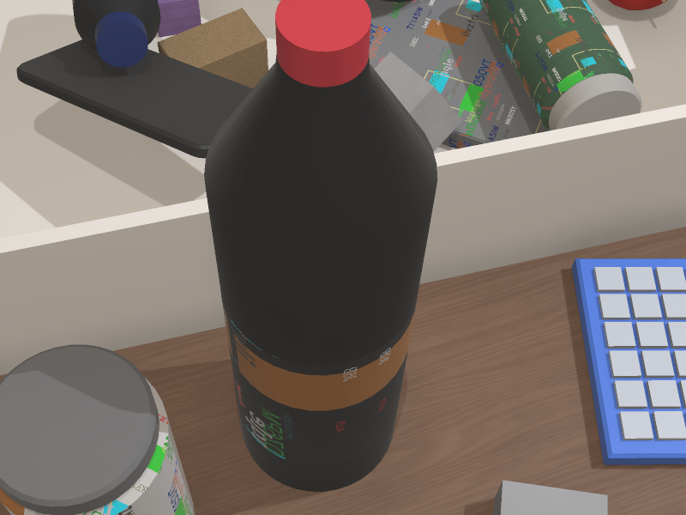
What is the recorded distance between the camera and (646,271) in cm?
61.7

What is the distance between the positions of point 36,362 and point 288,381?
0.355 feet

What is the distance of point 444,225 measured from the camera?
57.7 cm

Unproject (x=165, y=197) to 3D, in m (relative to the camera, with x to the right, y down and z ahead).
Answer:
(-0.114, -0.038, 0.654)

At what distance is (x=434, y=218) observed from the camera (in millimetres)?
568

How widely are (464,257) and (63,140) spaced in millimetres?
279

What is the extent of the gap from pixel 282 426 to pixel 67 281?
0.14m

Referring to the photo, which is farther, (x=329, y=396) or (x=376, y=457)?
(x=376, y=457)

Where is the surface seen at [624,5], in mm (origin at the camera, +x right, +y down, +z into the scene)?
(204, -182, 735)

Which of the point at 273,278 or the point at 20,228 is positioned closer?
the point at 273,278

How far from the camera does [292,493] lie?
55.5 cm

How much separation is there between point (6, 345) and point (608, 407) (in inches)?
13.32

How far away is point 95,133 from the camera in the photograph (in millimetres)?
681

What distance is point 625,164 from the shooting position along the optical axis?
573mm

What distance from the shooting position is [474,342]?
0.61 metres

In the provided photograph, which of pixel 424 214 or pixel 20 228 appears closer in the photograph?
pixel 424 214

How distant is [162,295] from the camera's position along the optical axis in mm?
562
